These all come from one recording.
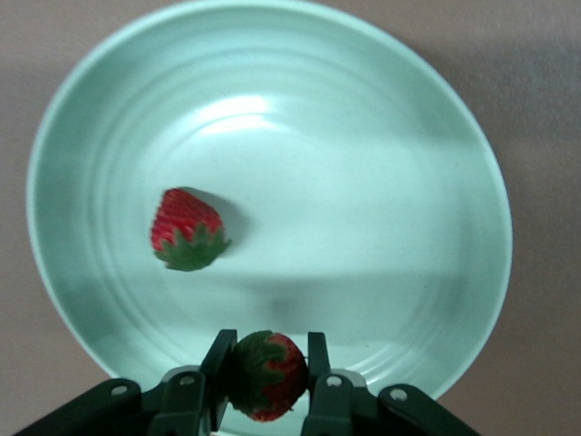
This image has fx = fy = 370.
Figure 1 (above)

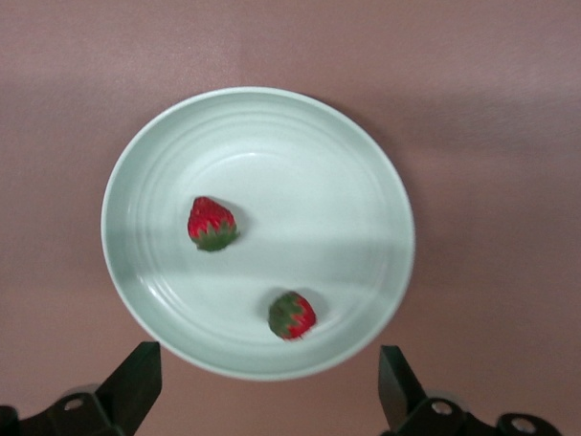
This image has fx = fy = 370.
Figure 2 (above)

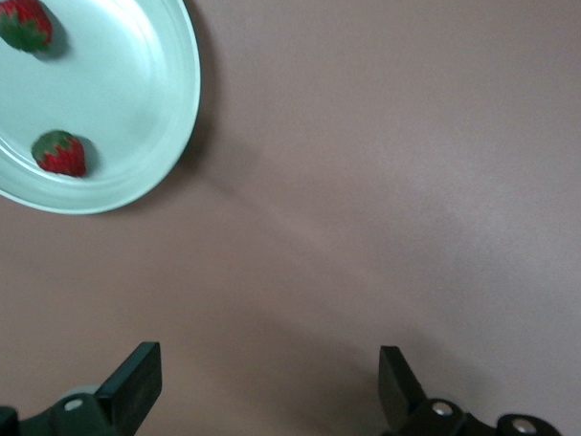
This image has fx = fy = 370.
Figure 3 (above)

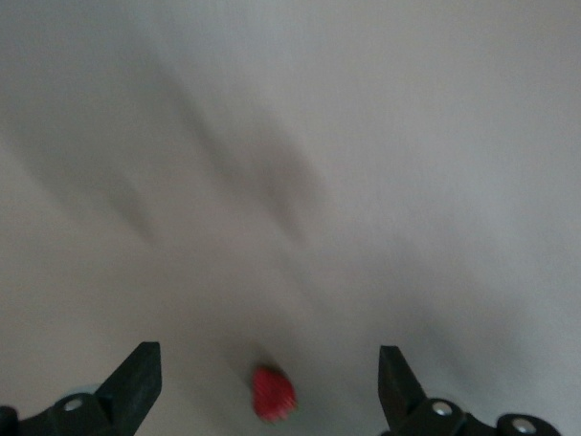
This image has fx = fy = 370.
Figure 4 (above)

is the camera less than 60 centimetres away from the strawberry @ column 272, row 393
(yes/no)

Yes.

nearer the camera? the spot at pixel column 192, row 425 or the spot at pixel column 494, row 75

The spot at pixel column 494, row 75.

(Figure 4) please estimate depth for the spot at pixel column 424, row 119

22.2 centimetres.

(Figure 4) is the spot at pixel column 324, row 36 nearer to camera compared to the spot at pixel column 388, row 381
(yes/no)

No.

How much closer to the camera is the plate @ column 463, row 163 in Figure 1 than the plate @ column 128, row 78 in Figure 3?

13.4 centimetres.

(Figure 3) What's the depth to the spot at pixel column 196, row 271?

31.4 centimetres.

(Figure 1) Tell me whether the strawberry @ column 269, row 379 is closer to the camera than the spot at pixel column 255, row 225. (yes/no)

Yes.

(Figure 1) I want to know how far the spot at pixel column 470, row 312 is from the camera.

15.0 centimetres.

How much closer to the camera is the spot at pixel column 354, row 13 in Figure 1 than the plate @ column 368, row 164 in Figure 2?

8.5 centimetres.

